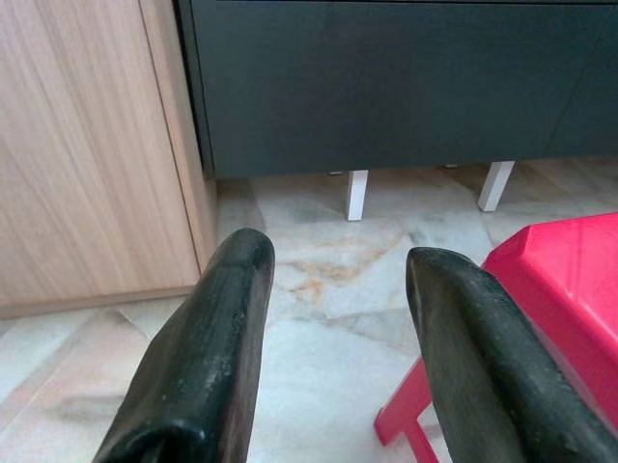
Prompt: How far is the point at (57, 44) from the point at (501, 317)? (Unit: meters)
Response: Close to 0.560 m.

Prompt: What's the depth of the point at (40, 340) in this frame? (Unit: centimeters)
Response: Roughly 74.3 cm.

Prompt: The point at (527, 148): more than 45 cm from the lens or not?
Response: Yep

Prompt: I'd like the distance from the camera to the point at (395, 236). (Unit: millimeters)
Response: Maybe 1031 mm.

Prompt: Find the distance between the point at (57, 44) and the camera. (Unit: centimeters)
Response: That's 45.6 cm.

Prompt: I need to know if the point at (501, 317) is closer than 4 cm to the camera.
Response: Nope

